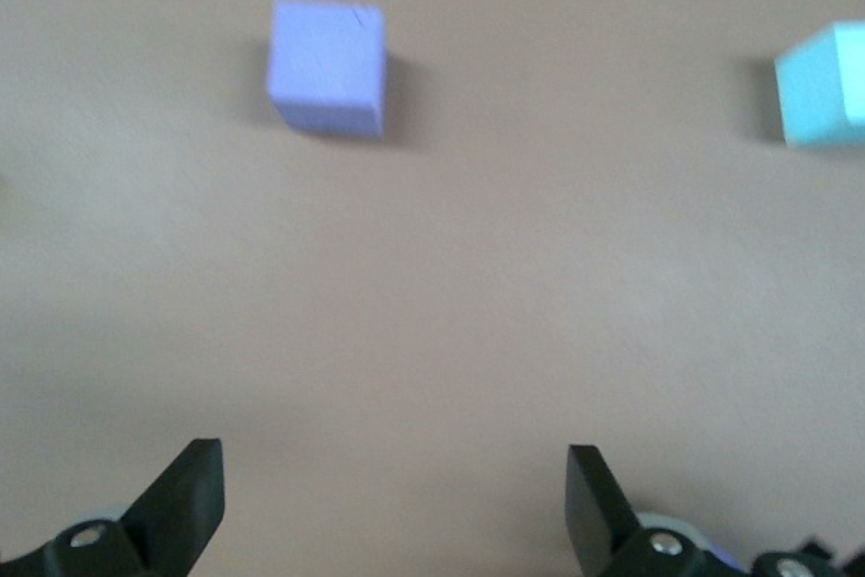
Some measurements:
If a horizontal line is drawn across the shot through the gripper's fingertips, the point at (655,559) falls below it.
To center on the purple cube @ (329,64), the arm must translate left.
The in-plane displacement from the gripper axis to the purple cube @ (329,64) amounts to 5.0 centimetres to the left and 15.5 centimetres up.
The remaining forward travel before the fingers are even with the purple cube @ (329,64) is 18.6 centimetres.
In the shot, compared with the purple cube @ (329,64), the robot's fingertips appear lower.
